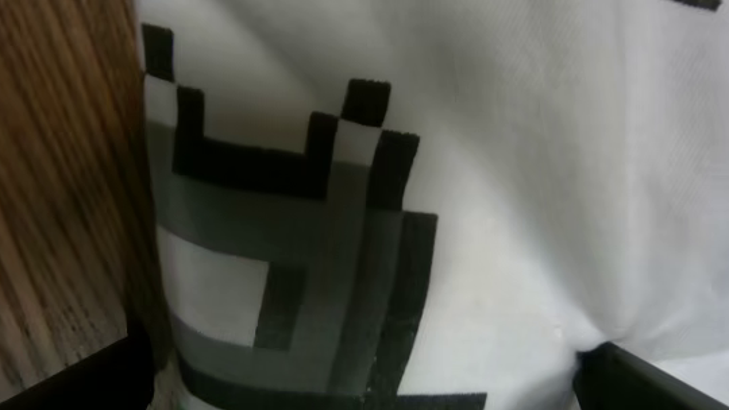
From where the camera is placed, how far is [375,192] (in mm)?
84

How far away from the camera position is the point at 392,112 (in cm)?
8.1

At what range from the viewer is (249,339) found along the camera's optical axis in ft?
0.287

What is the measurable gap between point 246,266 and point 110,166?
0.031 meters

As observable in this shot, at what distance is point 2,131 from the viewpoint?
74mm

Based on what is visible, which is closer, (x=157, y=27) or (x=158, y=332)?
(x=157, y=27)

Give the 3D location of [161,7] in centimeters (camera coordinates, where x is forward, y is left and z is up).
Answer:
(7.1, 3.3, 3.2)

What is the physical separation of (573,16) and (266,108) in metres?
0.059

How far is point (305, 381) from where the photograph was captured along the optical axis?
0.090 meters

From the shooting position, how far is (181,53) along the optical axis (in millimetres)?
74

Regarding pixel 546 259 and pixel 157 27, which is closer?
pixel 157 27

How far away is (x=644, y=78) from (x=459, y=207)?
4.7 centimetres

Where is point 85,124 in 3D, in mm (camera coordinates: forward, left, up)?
(77, 49, 14)

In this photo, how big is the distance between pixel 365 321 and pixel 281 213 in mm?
28

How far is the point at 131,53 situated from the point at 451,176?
0.201 ft

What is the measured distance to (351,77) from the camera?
0.078 meters

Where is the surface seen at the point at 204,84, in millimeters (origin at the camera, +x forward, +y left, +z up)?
(75, 28, 21)

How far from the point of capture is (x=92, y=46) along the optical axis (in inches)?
2.86

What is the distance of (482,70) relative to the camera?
0.081 metres
